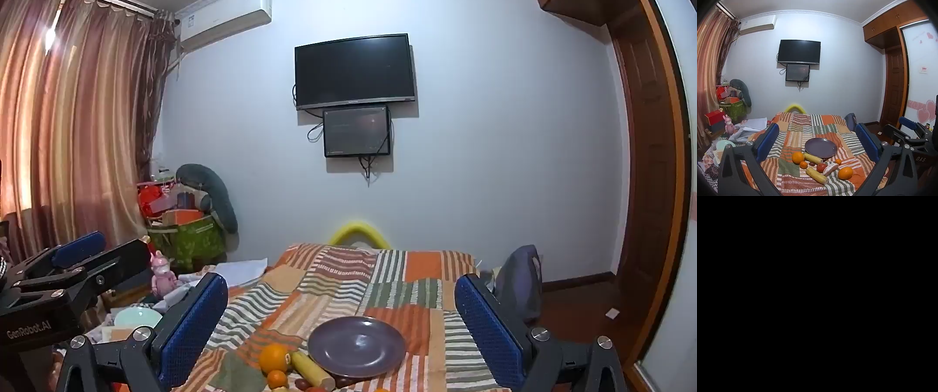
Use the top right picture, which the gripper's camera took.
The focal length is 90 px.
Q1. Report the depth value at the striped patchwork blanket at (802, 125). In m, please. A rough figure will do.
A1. Roughly 0.77 m.

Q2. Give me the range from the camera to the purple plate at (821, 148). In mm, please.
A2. Roughly 501 mm from the viewpoint.

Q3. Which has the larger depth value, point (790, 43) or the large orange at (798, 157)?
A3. It would be point (790, 43).

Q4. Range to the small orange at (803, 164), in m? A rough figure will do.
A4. 0.33 m or so.

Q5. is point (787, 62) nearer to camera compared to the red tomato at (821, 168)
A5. no

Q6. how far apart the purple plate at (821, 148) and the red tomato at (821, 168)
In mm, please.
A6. About 186 mm.

